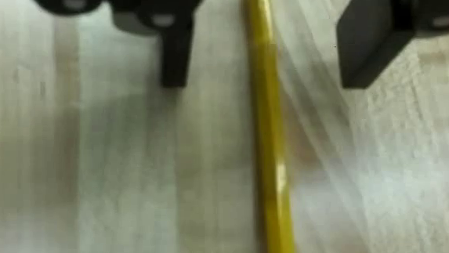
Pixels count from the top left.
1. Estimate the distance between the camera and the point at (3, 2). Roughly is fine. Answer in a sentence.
From the viewpoint of this photo, the point at (3, 2) is 16 cm away.
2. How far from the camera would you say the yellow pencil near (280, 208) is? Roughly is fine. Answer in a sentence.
The depth of the yellow pencil near (280, 208) is 15 cm.
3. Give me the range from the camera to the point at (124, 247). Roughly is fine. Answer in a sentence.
The z-distance from the camera to the point at (124, 247) is 14 cm.
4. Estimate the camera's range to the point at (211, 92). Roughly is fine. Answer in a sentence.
From where the picture was taken, the point at (211, 92) is about 16 cm away.
